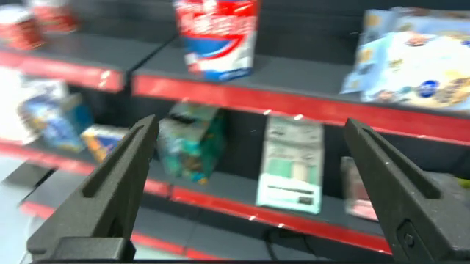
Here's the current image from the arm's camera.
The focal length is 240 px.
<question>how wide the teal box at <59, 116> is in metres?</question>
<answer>Around 0.21 meters</answer>
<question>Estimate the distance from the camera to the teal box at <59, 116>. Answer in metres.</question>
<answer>Around 0.71 meters</answer>
